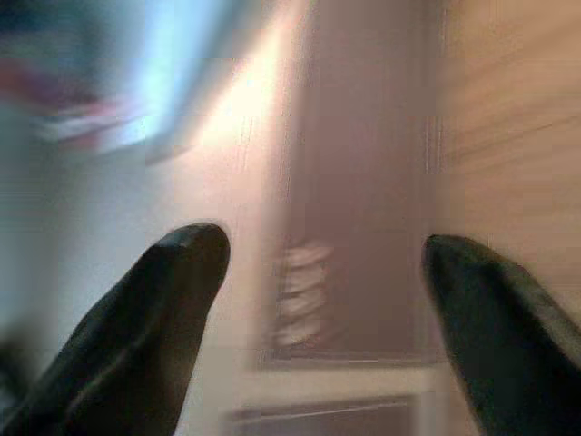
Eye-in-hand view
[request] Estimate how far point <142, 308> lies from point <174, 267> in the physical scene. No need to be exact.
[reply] 1 centimeter
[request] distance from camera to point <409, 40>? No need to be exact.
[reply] 87 centimeters
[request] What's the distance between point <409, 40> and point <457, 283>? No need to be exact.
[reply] 93 centimeters
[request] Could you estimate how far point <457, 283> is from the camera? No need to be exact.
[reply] 8 centimeters
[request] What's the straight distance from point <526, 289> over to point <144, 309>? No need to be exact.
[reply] 7 centimeters
